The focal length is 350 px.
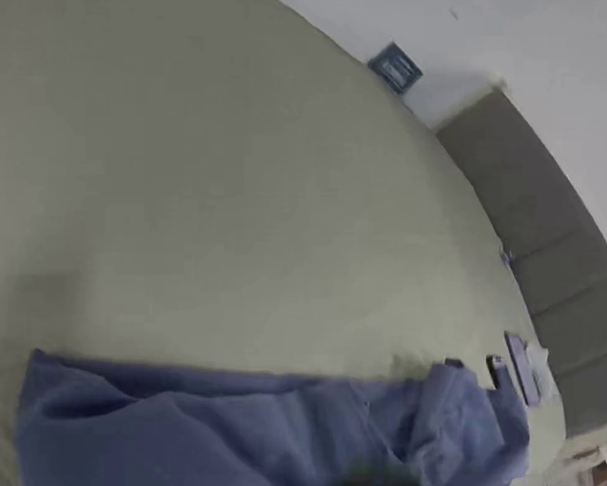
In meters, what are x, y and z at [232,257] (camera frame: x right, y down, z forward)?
(-0.052, 0.009, 0.258)

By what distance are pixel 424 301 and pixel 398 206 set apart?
0.560 ft

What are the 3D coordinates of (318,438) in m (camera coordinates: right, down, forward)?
(0.005, 0.121, 0.199)

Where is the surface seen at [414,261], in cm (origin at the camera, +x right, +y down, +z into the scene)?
(15.3, 2.3, 47.5)

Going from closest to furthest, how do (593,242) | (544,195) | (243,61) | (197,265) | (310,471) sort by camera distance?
(310,471) → (197,265) → (243,61) → (593,242) → (544,195)

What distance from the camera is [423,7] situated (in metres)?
0.933

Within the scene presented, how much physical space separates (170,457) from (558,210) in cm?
100.8

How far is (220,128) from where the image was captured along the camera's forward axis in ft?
1.100

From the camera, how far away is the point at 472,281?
604mm

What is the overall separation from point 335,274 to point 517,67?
1.272 meters

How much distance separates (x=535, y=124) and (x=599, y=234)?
83.0 centimetres

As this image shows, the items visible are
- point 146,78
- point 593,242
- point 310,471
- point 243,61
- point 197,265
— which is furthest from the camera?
point 593,242

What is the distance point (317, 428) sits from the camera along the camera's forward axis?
203mm

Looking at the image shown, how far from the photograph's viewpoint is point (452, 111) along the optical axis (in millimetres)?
1201

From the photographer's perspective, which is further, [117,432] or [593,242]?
[593,242]

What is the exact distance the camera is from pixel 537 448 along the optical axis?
1.534 feet

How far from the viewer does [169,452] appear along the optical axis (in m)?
0.138

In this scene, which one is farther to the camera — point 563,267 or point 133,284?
point 563,267

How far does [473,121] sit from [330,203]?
3.217 ft

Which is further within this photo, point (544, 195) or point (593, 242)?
point (544, 195)

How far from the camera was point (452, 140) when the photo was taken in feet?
3.751

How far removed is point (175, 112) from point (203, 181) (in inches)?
3.20

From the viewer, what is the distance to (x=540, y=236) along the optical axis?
799 millimetres
